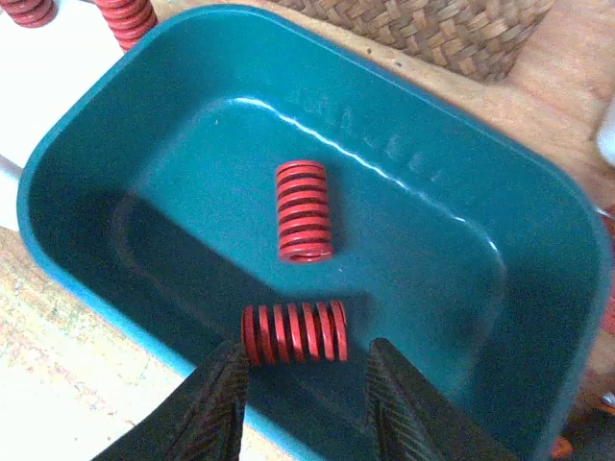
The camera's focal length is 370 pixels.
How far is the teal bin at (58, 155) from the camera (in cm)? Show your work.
Actual span ≈ 24.3 cm
Opposite edges: (74, 105), (570, 396)
Span in pixels = √((570 - 74)² + (396 - 105)²) = 575 px
Distance from the camera = focal length × actual span / span in pixels = 370 × 24.3 / 575 = 15.6 cm
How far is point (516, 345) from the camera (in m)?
0.182
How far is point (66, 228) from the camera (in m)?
0.177
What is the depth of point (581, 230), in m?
0.167
